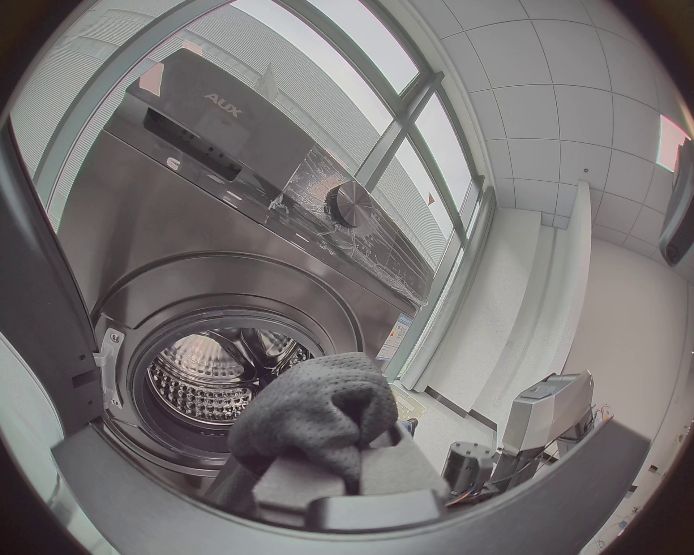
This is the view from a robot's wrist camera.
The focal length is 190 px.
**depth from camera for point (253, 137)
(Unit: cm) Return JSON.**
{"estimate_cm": 14.6}

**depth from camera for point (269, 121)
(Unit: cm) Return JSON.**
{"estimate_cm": 15.2}

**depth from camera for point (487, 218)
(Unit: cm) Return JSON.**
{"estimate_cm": 209.0}

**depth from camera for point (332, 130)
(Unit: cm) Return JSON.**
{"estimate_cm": 94.7}

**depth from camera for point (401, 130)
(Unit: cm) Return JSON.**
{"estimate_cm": 105.3}

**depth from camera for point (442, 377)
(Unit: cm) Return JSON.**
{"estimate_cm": 196.4}

